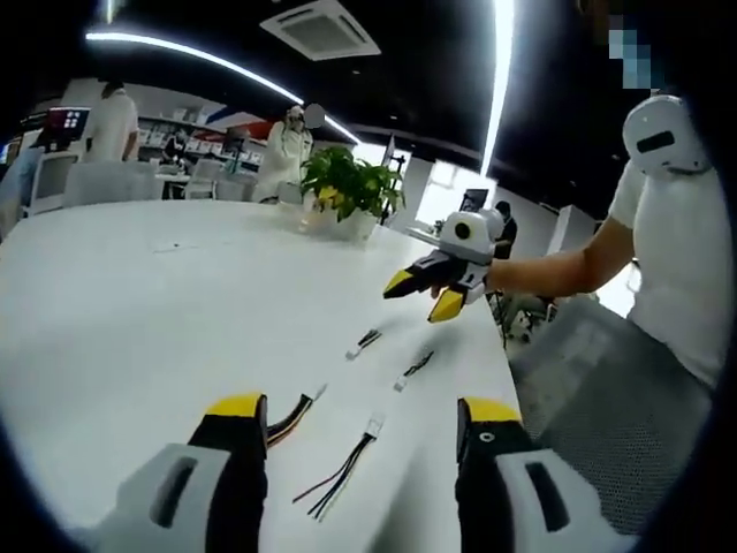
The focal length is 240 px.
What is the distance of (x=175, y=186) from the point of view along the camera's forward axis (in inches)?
80.54

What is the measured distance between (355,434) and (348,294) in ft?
0.87

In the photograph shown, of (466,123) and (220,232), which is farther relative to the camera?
(466,123)

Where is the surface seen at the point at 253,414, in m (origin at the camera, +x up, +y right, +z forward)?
(-0.052, -0.045, 0.082)

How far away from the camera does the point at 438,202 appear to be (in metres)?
5.28

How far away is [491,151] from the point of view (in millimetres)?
3237

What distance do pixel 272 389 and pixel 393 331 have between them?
0.20 m

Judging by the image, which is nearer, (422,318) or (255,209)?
(422,318)

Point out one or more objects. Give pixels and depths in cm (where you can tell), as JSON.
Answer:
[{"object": "white table", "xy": [137, 323]}, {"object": "white plug", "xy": [372, 426], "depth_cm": 16.6}]

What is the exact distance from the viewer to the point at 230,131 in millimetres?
3114

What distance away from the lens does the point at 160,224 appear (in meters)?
0.43

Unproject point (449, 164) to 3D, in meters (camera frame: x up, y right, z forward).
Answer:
(2.951, 2.030, 5.017)

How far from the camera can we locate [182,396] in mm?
124

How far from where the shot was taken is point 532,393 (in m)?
0.26

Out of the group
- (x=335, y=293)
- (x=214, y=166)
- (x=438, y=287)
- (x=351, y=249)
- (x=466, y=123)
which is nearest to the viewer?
(x=438, y=287)

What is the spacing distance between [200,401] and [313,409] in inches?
3.40

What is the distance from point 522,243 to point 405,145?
3.58 m

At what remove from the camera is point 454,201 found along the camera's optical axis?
512.1cm
